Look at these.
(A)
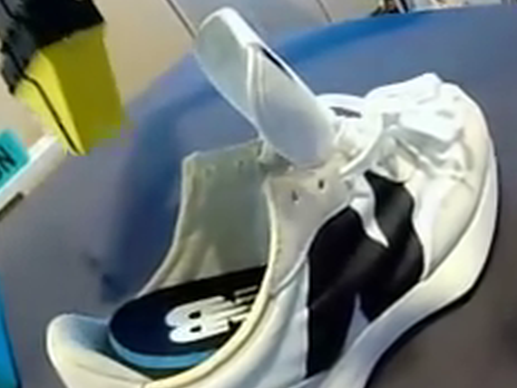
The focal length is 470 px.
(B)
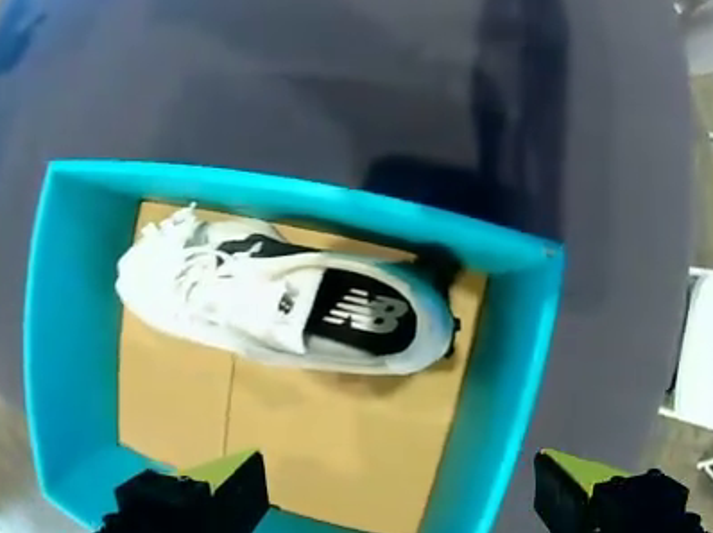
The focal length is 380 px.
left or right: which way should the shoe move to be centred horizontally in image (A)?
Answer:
left
